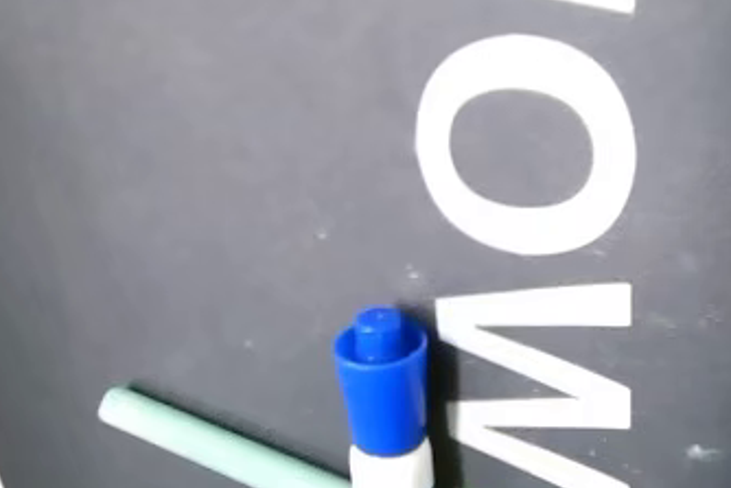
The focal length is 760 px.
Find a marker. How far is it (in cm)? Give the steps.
Position in the image: (381, 353)
Edge pixels: (351, 467), (429, 457)
Size in pixels = sqrt((429 - 351)^2 + (467 - 457)^2) = 79 px
Real size: about 1.6 cm
Depth = focal length * real size / size in pixels = 760 * 1.6 / 79 = 15.4 cm
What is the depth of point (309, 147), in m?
0.150
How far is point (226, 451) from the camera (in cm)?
19.0
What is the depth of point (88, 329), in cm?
20.7
